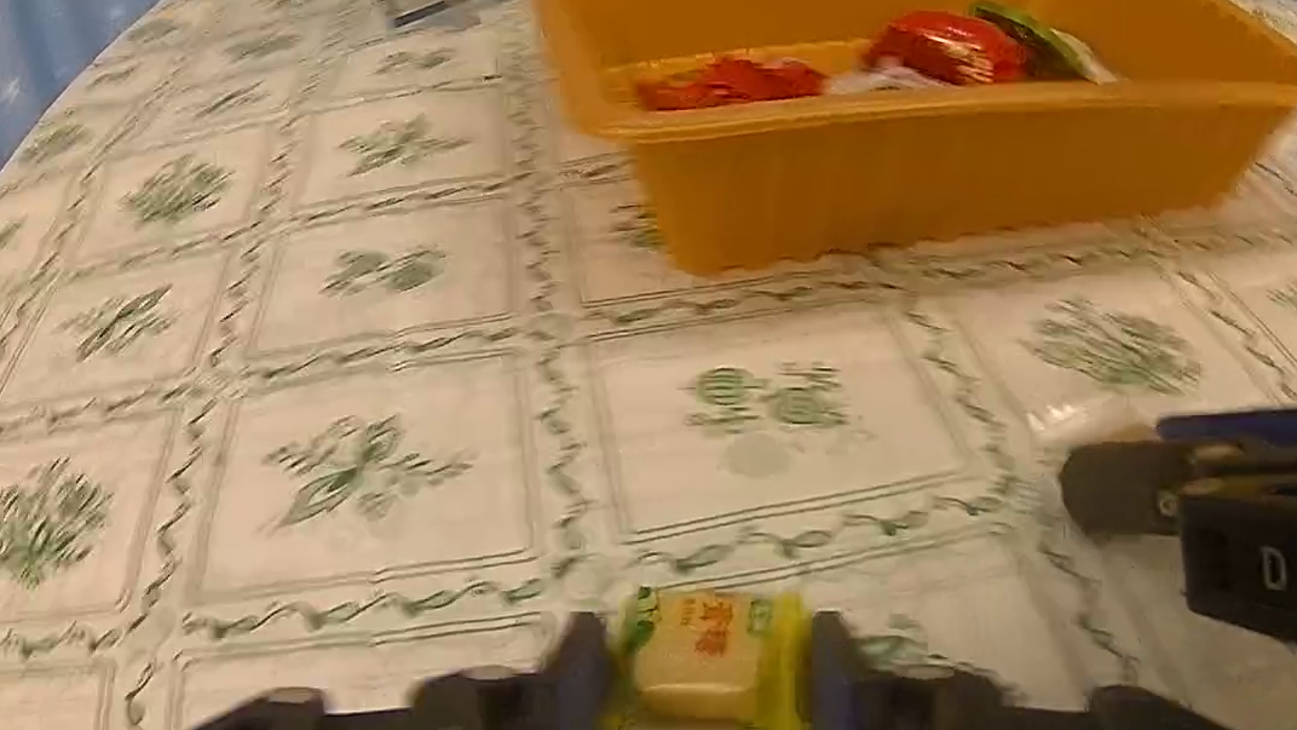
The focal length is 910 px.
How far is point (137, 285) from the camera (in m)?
0.272
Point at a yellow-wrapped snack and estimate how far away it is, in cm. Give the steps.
Position in the image: (697, 653)
Edge pixels: (710, 721), (716, 591)
Size in the image = sqrt((716 - 710)^2 + (721 - 591)^2) = 130 px
Real size: about 2.3 cm
Distance = focal length * real size / size in the image = 910 * 2.3 / 130 = 16.1 cm
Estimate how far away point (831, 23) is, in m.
0.386
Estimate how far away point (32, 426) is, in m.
0.221
